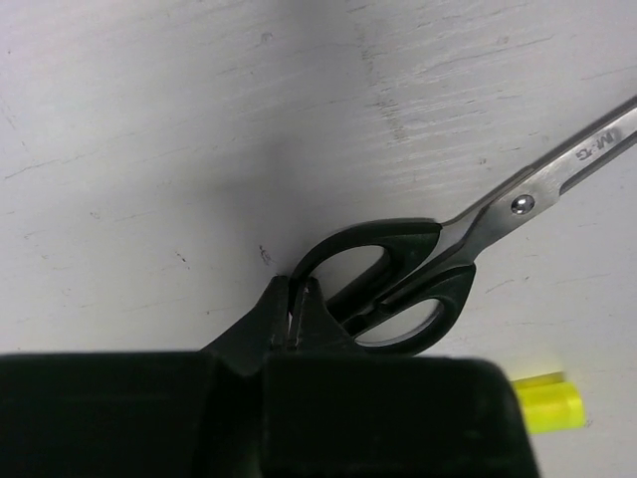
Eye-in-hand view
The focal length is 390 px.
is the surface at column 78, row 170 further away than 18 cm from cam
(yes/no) No.
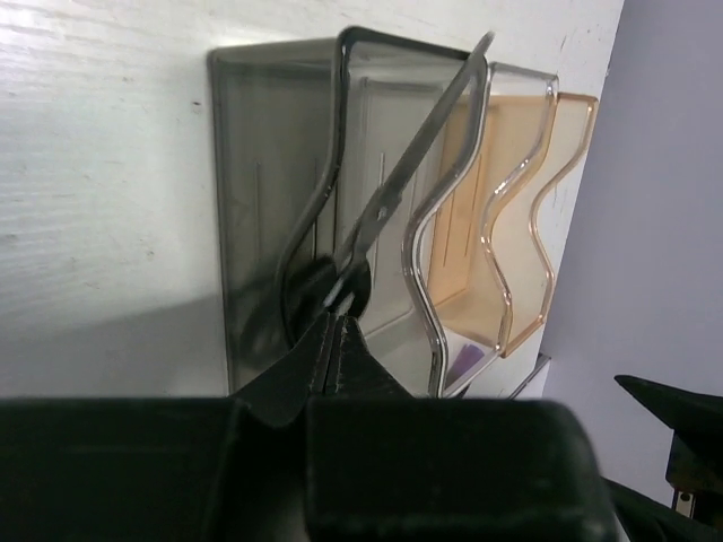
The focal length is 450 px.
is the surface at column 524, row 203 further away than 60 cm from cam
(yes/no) No.
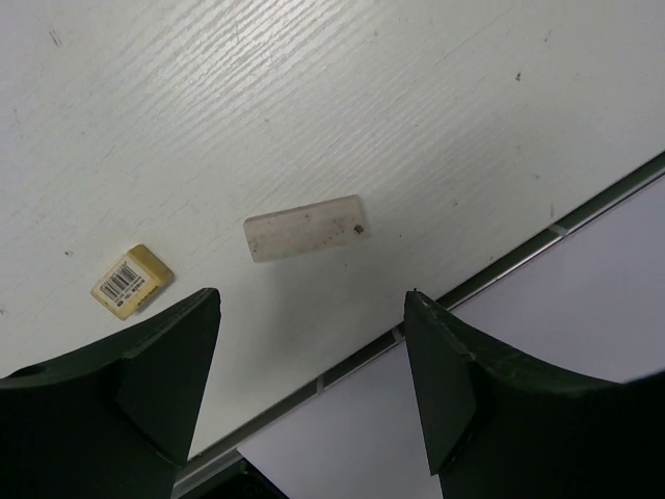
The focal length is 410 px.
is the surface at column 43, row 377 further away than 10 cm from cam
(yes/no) No.
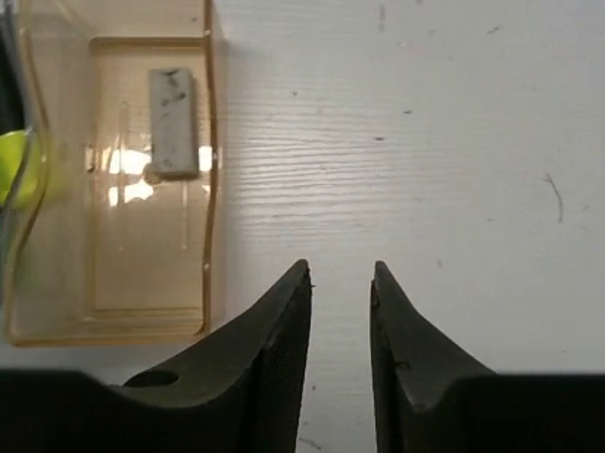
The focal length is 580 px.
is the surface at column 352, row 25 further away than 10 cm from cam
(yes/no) Yes.
